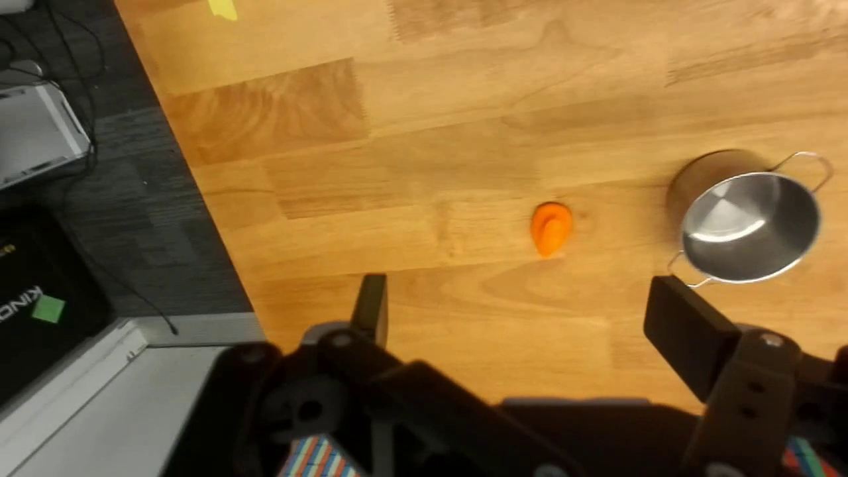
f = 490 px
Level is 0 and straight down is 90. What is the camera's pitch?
around 58 deg
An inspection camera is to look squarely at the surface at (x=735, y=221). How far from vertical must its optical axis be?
around 3 deg
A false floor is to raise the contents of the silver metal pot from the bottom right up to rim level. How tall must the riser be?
around 2.3 inches
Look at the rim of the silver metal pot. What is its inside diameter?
around 3.6 inches
